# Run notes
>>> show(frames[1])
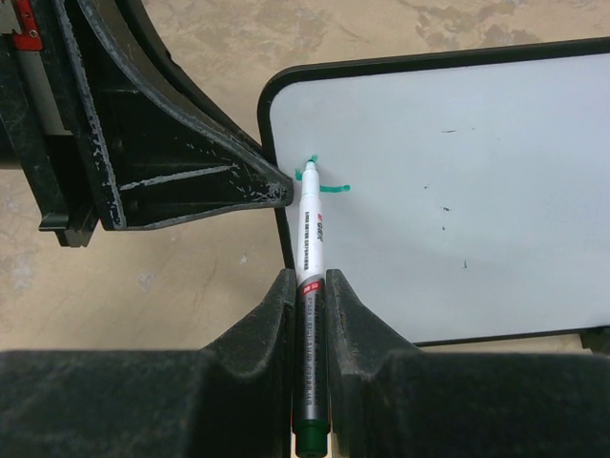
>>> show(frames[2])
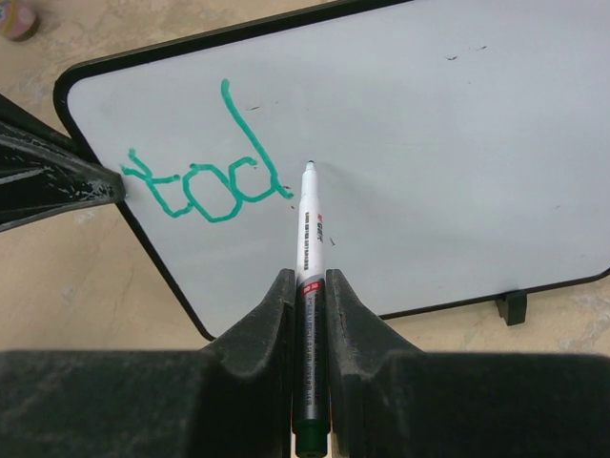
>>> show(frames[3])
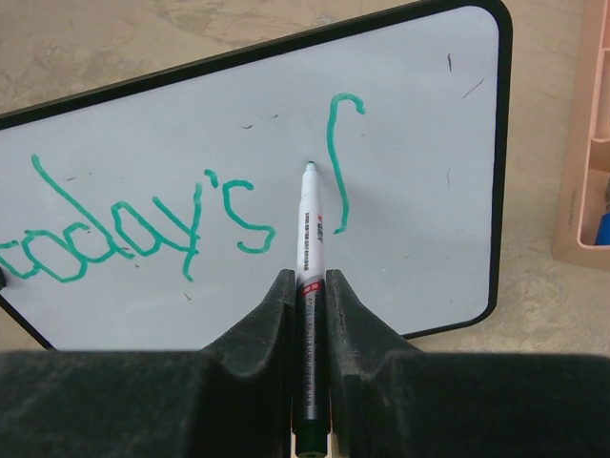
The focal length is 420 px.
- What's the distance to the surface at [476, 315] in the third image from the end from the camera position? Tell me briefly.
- About 28.3 centimetres.
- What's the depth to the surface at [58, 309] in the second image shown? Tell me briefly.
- Approximately 35.8 centimetres.
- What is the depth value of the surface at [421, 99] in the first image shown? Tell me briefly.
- 18.4 centimetres, roughly.
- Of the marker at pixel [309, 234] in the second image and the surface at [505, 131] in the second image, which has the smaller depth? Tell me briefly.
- The marker at pixel [309, 234] in the second image.
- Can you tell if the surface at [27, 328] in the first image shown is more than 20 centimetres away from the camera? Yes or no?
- Yes.
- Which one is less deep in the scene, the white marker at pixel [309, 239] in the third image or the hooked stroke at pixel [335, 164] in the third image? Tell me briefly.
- Going with the white marker.
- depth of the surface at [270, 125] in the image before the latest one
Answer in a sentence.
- The depth is 19.9 centimetres.
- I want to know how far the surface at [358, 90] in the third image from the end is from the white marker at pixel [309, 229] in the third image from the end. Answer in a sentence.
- The distance is about 6.7 centimetres.
